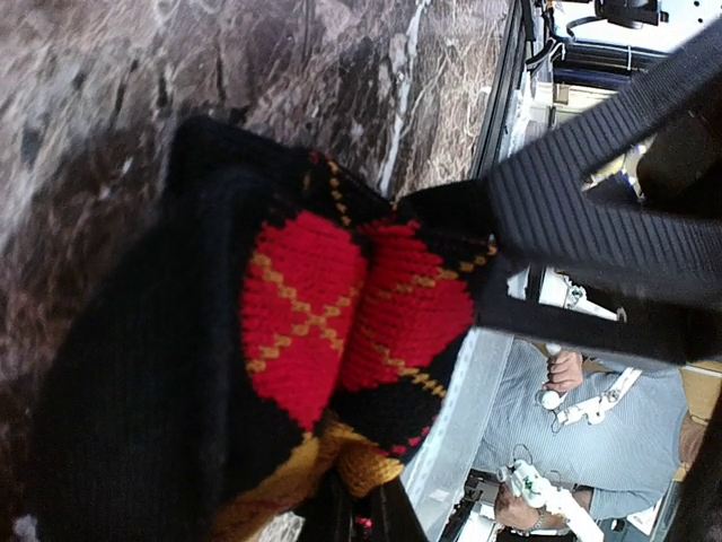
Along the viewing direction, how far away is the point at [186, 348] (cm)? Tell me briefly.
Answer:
Close to 4.6 centimeters.
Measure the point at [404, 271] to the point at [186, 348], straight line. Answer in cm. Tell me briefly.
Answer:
It comes to 3.7 centimeters.
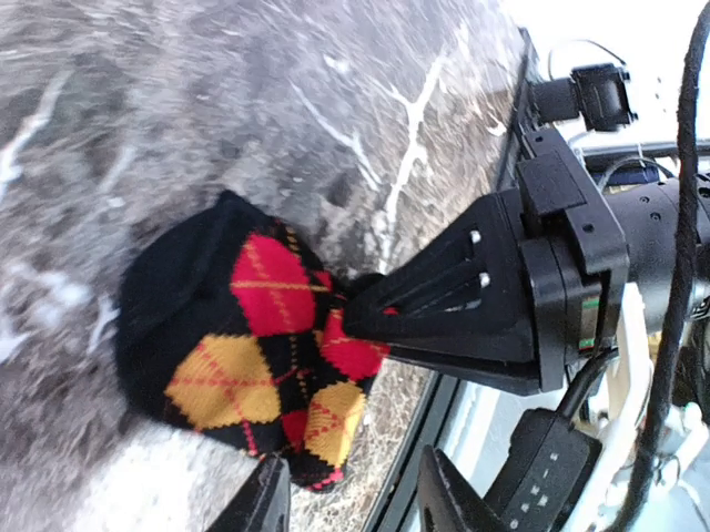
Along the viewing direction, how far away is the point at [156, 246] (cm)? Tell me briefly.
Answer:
Close to 11.4 centimeters.
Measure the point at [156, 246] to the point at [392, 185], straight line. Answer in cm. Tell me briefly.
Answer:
It comes to 13.4 centimeters.
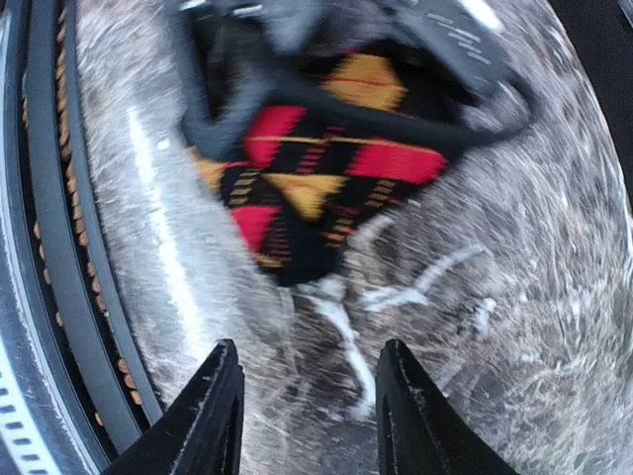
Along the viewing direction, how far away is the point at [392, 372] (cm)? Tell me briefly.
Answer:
Close to 6.7 centimeters.
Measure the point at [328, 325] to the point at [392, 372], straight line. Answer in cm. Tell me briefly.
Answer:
It comes to 8.7 centimeters.
